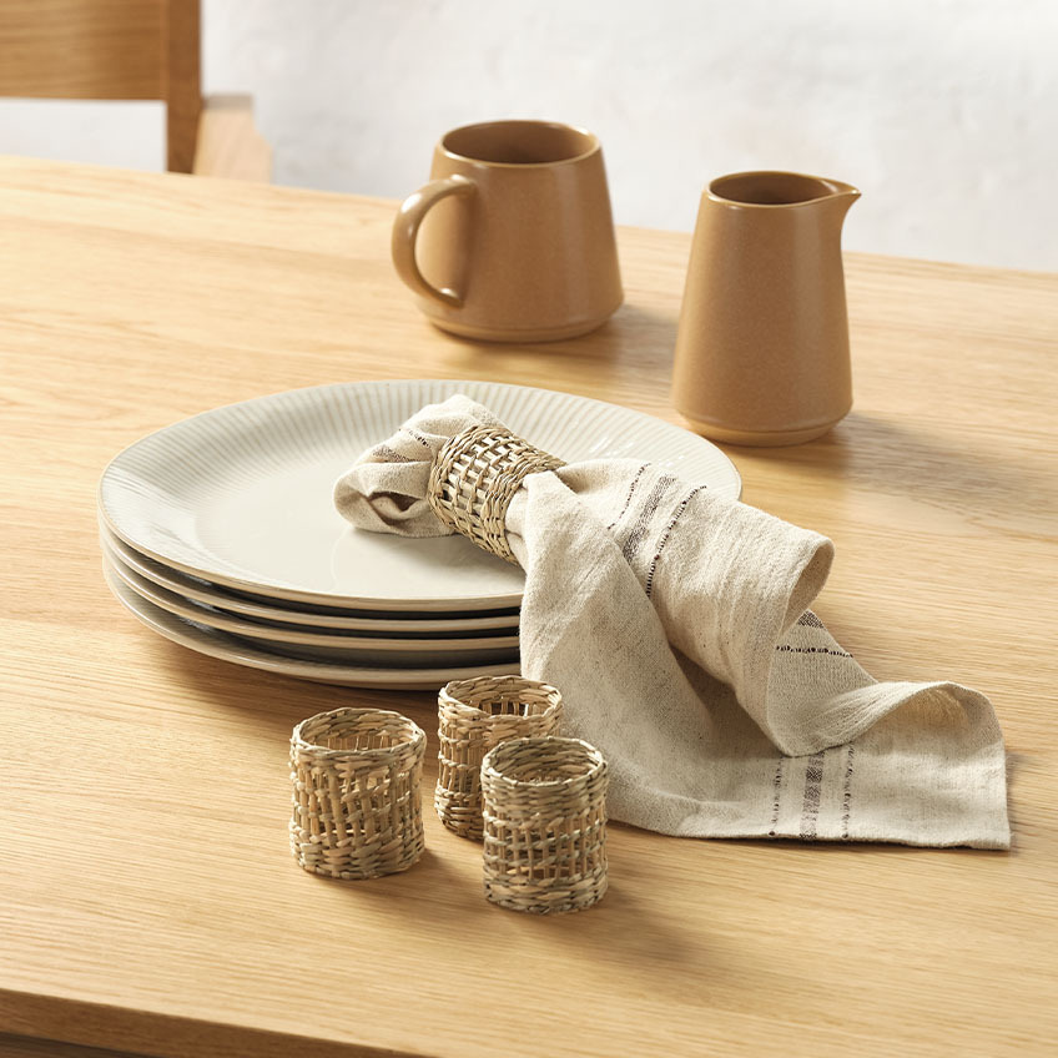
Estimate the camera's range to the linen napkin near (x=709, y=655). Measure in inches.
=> 35.2 in
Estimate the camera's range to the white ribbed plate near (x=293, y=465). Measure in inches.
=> 43.4 in
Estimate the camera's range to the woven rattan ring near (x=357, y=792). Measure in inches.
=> 32.0 in
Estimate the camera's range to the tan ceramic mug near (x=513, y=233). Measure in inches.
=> 48.9 in
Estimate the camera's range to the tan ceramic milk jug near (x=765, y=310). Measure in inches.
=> 44.1 in
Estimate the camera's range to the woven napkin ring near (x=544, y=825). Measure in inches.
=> 31.3 in
